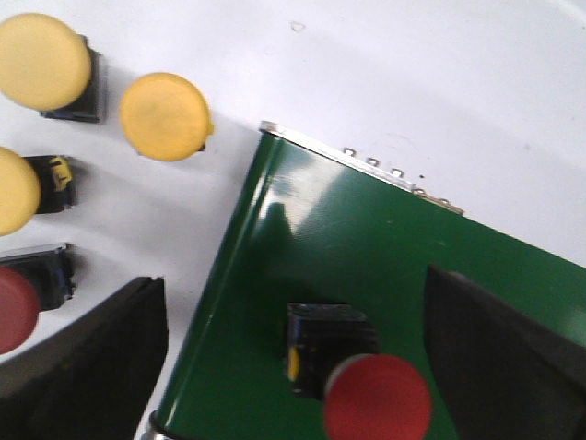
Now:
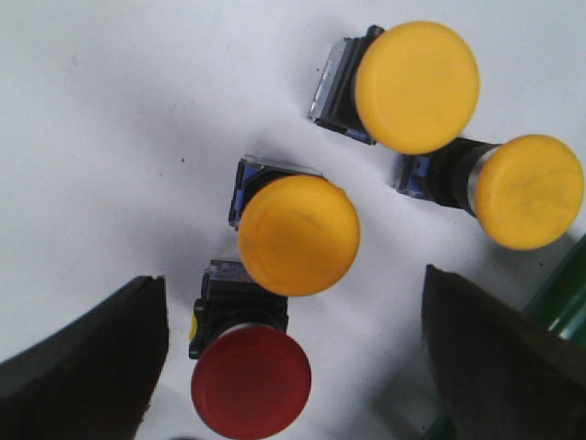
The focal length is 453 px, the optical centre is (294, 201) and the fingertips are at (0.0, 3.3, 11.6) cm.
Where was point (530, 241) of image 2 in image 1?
[173, 150]
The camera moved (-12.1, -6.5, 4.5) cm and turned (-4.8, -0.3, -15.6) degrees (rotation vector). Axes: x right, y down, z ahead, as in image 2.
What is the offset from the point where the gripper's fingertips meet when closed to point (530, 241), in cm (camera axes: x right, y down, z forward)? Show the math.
Match in image 1: (173, 150)
Lens distortion: small
With the camera's turn undone = (173, 150) rotated by (4.8, 0.3, 15.6) degrees = (197, 81)
Parallax in x = 197 - 530 = -333 px
Pixels from centre = 197 - 294 = -97 px
Depth = (focal length × move right - pixels from centre × move ahead) / parallax = (453 × (-12.1) - (-97) × 4.5) / (-333) = (-5481.3 - (-436.5)) / (-333) = -5044.8 / (-333) = 15.1 cm
Right of the camera = (x - centre x) × depth / focal length = (530 - 294) × 15.1 / 453 = 7.9 cm
Down from the camera = (y - centre y) × depth / focal length = (241 - 201) × 15.1 / 453 = 1.3 cm
Offset = (right, down, depth) - fingertips = (7.9, 1.3, 15.1) - (0.0, 3.3, 11.6) = (7.9, -2.0, 3.5) cm
Would closing now pinch that exact spot? no
